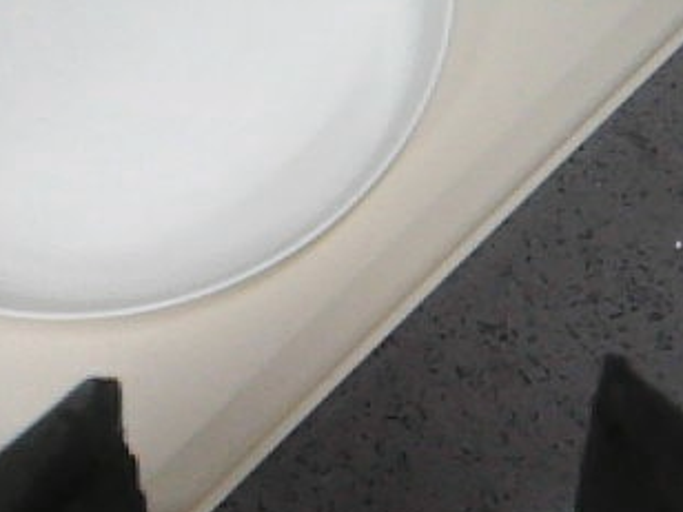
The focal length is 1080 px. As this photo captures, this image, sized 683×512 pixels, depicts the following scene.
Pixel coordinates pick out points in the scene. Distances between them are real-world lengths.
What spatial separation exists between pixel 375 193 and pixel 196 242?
4.8 cm

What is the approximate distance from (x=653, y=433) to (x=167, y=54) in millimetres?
223

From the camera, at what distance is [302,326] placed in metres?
0.27

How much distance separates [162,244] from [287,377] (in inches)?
1.87

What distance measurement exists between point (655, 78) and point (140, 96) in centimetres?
13.9

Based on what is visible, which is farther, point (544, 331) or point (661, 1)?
point (661, 1)

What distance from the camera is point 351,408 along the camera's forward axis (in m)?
0.27

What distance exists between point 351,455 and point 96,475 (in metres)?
0.17

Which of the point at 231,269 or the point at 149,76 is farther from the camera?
the point at 149,76

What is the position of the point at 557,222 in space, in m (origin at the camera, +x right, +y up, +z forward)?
(0.056, 0.009, 0.281)

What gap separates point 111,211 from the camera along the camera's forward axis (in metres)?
0.28

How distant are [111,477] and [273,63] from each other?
204 millimetres

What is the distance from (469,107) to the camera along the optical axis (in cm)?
28.9

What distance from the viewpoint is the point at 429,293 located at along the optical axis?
10.88 inches

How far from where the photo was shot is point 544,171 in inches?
10.80

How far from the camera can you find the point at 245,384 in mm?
269

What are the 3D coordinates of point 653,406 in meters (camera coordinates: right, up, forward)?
(0.030, -0.014, 0.104)

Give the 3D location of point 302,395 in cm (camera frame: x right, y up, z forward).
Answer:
(-0.9, -3.3, 26.3)

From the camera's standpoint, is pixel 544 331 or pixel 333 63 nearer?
pixel 544 331

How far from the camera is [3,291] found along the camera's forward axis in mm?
272

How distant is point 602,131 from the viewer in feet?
0.94
